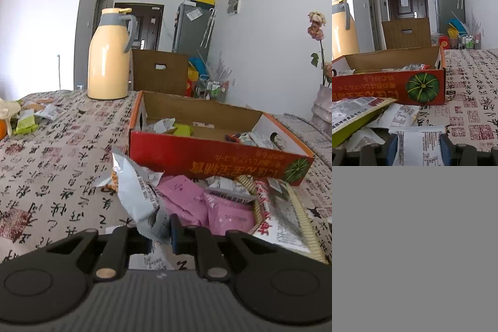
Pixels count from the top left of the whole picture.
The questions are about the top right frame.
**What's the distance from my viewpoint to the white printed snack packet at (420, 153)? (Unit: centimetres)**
about 11 centimetres

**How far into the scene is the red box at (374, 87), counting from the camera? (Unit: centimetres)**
about 29 centimetres

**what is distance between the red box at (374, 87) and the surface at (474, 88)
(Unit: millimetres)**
about 212 millimetres

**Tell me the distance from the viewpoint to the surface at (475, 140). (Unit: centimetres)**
about 20 centimetres

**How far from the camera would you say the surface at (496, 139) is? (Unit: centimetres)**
about 19 centimetres

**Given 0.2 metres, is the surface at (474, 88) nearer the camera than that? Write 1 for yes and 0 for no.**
0

